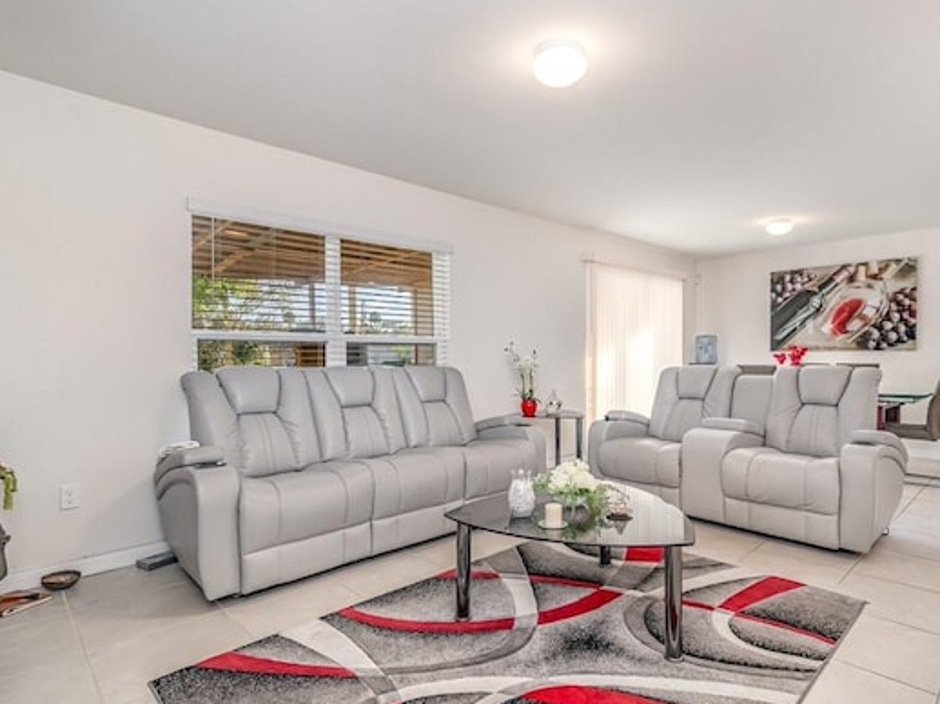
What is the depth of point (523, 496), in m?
2.463
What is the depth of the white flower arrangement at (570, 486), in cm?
241.6
